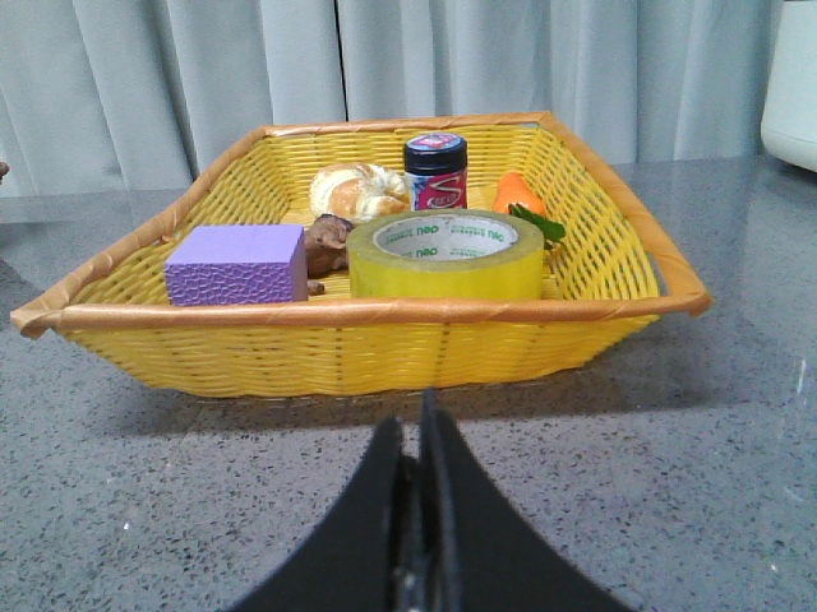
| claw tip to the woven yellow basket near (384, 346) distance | 0.16 metres. |
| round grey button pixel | Not in this picture. |
